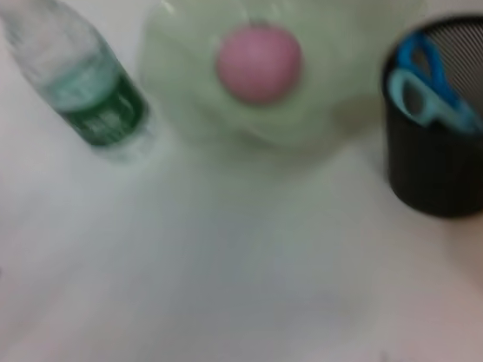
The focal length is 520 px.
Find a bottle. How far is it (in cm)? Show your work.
Position in the image: (91, 92)
Edge pixels: (33, 88), (98, 32)
Span in pixels = √((98 - 33)² + (88 - 32)²) = 86 px
True span ≈ 5.8 cm
Depth = focal length · true span / span in pixels = 520 · 5.8 / 86 = 35.1 cm
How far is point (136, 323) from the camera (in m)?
0.364
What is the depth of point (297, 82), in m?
0.428
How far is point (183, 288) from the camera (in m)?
0.367
